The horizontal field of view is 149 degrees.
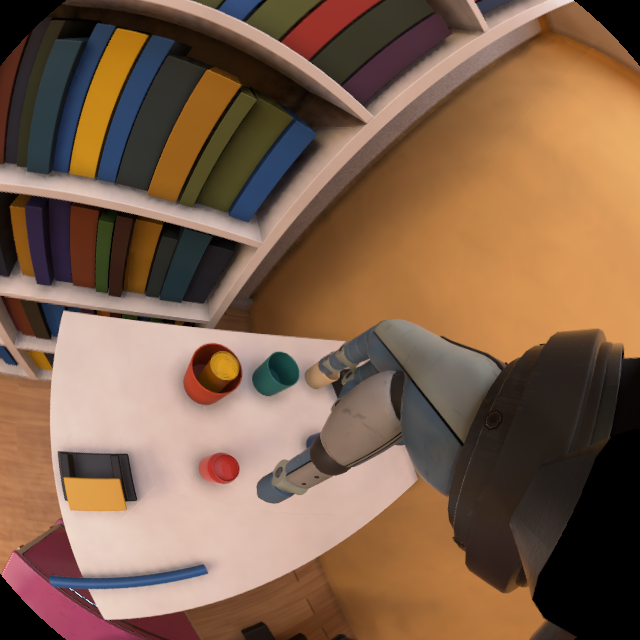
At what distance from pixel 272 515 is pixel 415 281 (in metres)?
0.80

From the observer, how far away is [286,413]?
0.54 m

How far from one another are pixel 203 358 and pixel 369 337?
40.7 cm

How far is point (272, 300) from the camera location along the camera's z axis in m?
1.45

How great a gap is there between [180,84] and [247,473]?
0.66m

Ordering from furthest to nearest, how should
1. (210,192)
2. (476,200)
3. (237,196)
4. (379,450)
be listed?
(476,200) > (237,196) > (210,192) > (379,450)

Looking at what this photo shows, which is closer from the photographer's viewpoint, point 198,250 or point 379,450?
point 379,450

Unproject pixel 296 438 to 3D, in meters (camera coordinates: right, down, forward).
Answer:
(-0.053, 0.269, 0.513)

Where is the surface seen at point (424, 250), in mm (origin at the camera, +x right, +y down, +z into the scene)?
(370, -246, 794)

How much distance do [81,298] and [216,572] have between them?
0.66m

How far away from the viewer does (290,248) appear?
134.8 cm

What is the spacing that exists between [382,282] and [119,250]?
845 mm

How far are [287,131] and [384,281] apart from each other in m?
0.68

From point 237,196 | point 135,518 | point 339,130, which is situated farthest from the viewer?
point 237,196

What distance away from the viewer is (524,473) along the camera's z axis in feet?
0.07

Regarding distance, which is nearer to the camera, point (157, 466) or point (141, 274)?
point (157, 466)

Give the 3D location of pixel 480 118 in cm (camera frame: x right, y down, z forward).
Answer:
(64.7, -81.2, 60.1)

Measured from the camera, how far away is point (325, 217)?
3.909 feet

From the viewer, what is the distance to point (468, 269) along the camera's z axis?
0.68 m

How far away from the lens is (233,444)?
1.355 feet

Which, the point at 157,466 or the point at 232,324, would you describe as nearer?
the point at 157,466

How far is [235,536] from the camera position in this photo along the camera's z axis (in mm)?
299

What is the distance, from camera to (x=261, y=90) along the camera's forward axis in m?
0.42
